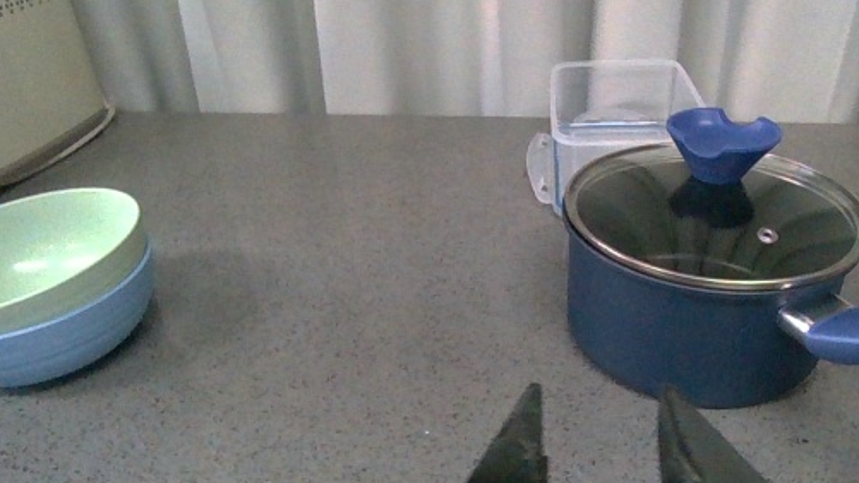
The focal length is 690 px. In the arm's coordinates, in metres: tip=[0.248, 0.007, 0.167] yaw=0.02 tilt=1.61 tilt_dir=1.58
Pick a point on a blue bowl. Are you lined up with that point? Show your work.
Blue bowl: pixel (42, 351)
Spot straight below the gripper: below the picture
Offset right in the picture ≈ -0.267 m
Offset up in the picture ≈ 0.210 m
Picture right, in the arm's axes = (cos(yaw), sin(yaw)) = (cos(0.02), sin(0.02)) = (1.000, 0.020)
Picture up, in the arm's axes = (-sin(yaw), cos(yaw)) = (-0.020, 1.000)
Move = offset right × picture right + offset up × picture up = -0.267 × (1.000, 0.020) + 0.210 × (-0.020, 1.000) = (-0.271, 0.205) m
Goal = tip + move = (0.248, 0.007) + (-0.271, 0.205) = (-0.023, 0.212) m
Distance to move = √((-0.271)² + 0.205²) = 0.340 m
Lined up (within 0.02 m)? 0.340 ≥ 0.02, so no
